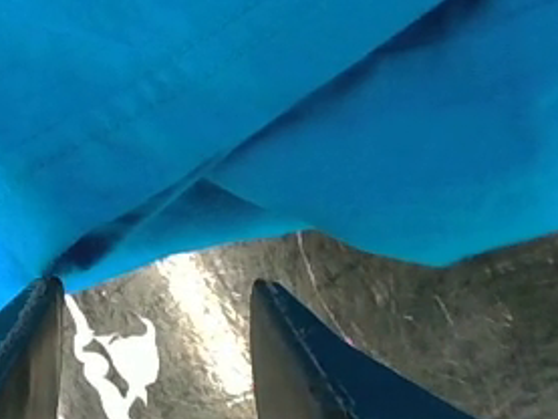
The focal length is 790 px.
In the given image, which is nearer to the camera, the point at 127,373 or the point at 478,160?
the point at 478,160

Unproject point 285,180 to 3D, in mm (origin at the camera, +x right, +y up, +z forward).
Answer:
(1, 5, 147)

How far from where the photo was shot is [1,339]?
0.108 meters

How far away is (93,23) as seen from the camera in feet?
0.495

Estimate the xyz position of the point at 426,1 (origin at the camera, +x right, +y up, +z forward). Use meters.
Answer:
(0.023, 0.034, 0.133)

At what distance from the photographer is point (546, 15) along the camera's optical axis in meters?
0.128

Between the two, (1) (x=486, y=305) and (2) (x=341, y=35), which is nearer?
(2) (x=341, y=35)

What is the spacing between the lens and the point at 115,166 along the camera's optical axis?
14.9 cm

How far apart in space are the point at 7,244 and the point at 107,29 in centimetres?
5.0

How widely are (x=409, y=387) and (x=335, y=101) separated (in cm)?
6.1

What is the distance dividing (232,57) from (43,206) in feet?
0.155

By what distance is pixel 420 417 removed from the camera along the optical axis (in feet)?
0.285

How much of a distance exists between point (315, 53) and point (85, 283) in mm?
71

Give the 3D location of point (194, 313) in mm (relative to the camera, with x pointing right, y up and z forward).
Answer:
(-20, -24, 186)

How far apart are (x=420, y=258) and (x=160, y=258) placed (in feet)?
0.174

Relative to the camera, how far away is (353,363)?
104 millimetres

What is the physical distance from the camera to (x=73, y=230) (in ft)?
0.497

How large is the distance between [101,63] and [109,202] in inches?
1.08

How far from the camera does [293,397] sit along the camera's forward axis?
0.343 ft

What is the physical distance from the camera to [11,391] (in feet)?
0.312

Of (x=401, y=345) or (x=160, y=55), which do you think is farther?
(x=401, y=345)
